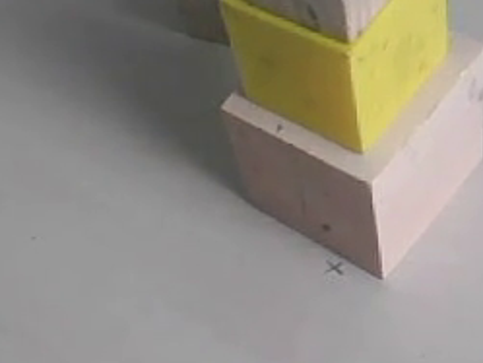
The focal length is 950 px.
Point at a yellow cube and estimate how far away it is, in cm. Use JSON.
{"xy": [344, 90], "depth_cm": 35.4}
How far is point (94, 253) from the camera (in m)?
0.488
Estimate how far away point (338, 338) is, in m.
0.435
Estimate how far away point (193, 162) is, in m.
0.504
